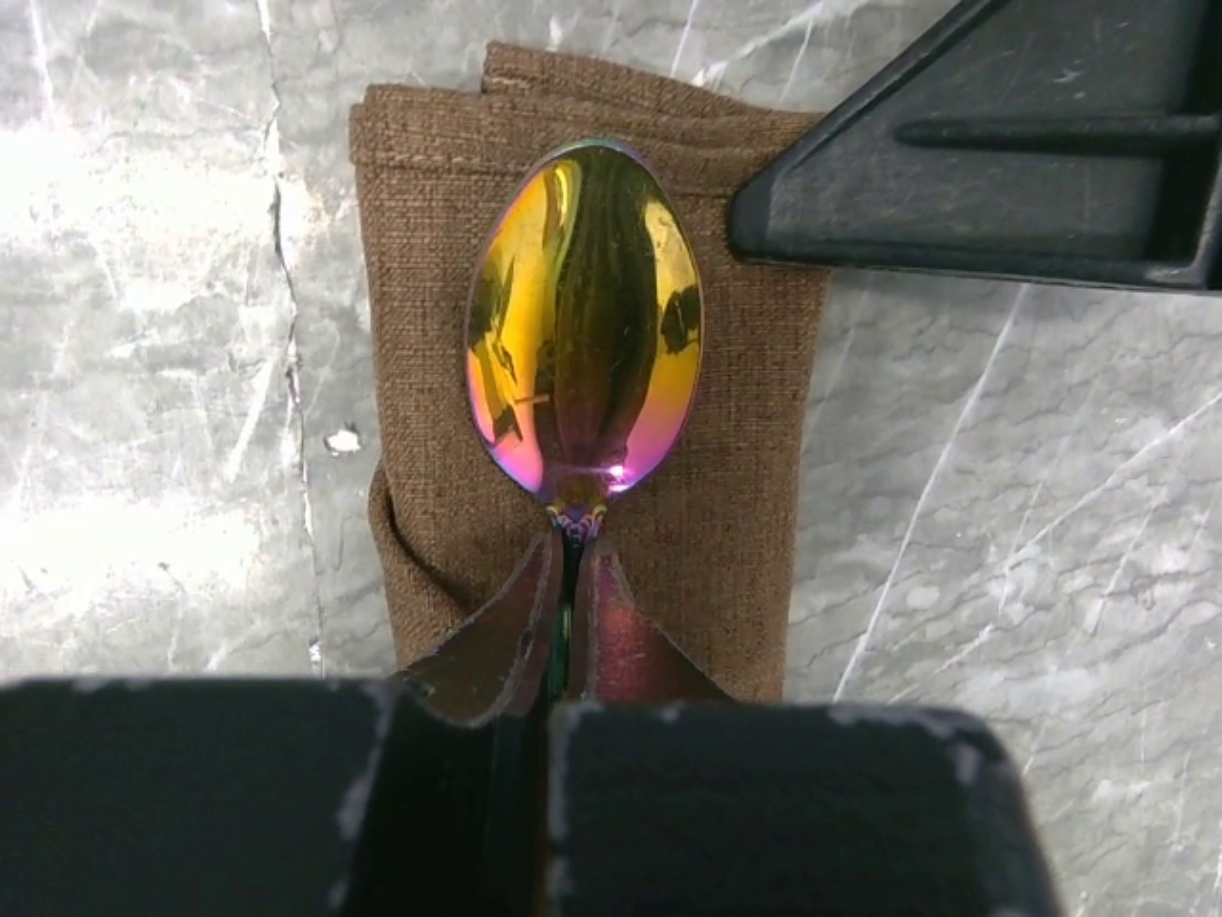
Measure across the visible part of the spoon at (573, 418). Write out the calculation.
Actual size ~ 3.8 cm
Edge pixels: (474, 418), (686, 418)
Apparent size = 686 - 474 = 212 px
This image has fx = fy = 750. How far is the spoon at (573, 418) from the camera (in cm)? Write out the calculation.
Distance from the camera = focal length * actual size / apparent size = 750 * 3.8 / 212 = 13.4 cm
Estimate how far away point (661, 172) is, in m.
0.152
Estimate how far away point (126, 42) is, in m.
0.129
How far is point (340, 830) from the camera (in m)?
0.034
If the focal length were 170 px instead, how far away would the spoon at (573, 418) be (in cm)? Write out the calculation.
Distance from the camera = focal length * actual size / apparent size = 170 * 3.8 / 212 = 3.0 cm
